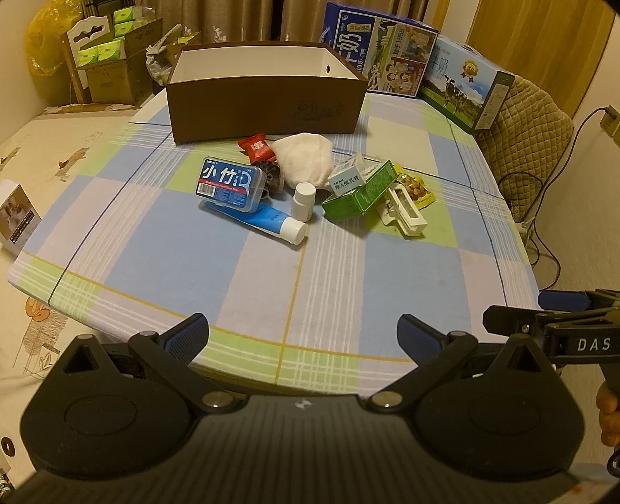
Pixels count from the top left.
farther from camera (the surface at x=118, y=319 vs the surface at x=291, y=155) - the surface at x=291, y=155
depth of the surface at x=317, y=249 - 0.354 meters
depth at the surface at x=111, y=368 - 0.062 meters
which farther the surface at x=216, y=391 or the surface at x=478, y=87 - the surface at x=478, y=87
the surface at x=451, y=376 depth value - 0.071 meters
